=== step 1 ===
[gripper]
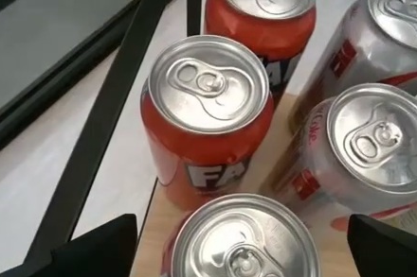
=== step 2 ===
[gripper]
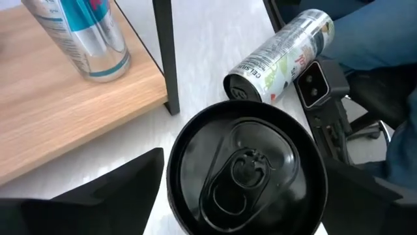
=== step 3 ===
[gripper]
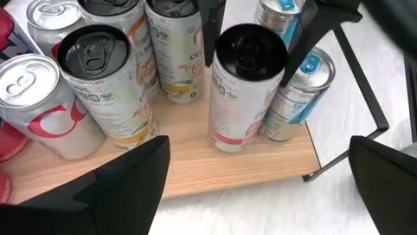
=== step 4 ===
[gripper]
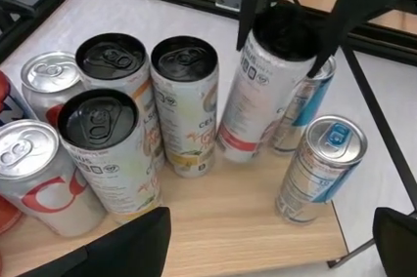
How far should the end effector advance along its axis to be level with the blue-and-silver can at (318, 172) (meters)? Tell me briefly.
The approach-axis offset between the TCP and the blue-and-silver can at (318, 172) is 0.156 meters.
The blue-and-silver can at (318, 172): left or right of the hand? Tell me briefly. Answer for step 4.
For alignment with the blue-and-silver can at (318, 172), the direction of travel is right.
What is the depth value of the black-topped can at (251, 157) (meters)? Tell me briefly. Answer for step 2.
The distance between the lens and the black-topped can at (251, 157) is 0.074 meters.
